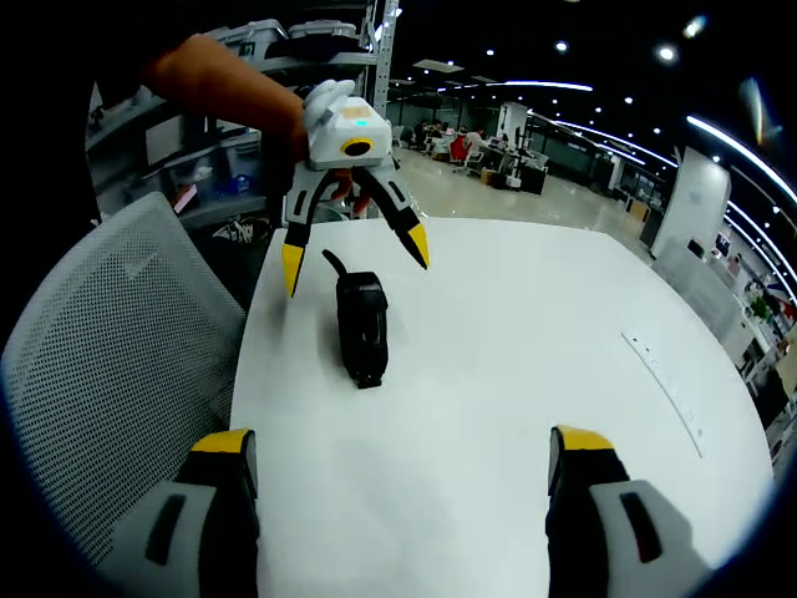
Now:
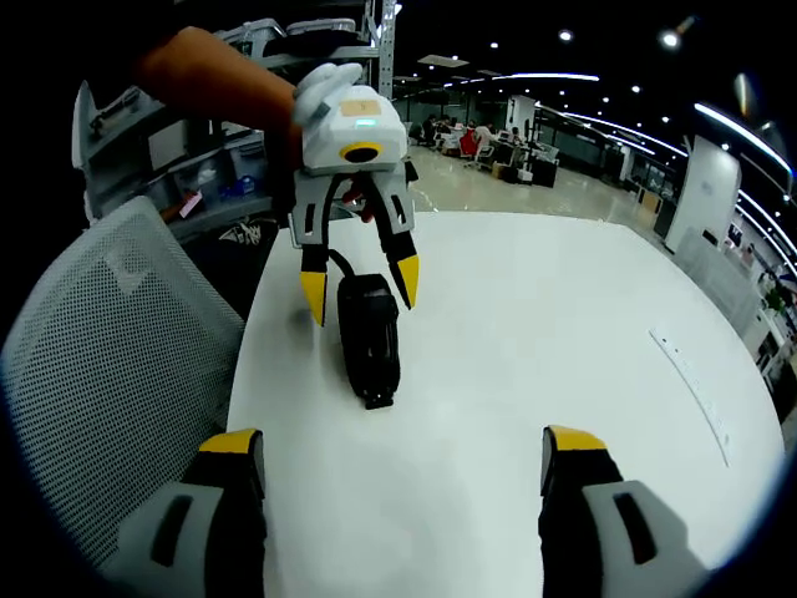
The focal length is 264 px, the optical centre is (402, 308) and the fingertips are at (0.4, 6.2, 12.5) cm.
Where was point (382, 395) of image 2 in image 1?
[372, 376]
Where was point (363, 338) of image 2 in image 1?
[357, 324]
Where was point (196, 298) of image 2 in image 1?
[203, 289]
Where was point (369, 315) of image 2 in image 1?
[363, 304]
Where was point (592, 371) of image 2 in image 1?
[567, 369]
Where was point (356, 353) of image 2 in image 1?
[351, 337]
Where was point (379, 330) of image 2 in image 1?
[371, 317]
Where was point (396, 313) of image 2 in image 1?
[386, 305]
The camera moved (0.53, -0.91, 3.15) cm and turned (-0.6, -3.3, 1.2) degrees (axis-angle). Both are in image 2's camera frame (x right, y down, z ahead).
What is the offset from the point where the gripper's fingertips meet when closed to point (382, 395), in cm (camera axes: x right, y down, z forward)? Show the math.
In image 1: (372, 376)
Lens distortion: too large to triangulate
Estimated depth ≈ 20.4 cm
Right of the camera ≈ -1.6 cm
Down from the camera ≈ 7.1 cm
Offset = (right, down, depth) − fingertips = (-1.6, 7.1, 20.4) − (0.4, 6.2, 12.5) = (-2.0, 0.9, 7.9) cm
Would the fingertips close on that exact spot? no
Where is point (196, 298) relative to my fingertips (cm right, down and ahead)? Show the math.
In image 1: (203, 289)
Lens distortion: too large to triangulate
Estimated depth ≈ 22.2 cm
Right of the camera ≈ -22.5 cm
Down from the camera ≈ -1.1 cm
Offset = (right, down, depth) − fingertips = (-22.5, -1.1, 22.2) − (0.4, 6.2, 12.5) = (-22.9, -7.3, 9.7) cm
Would the fingertips close on that exact spot? no
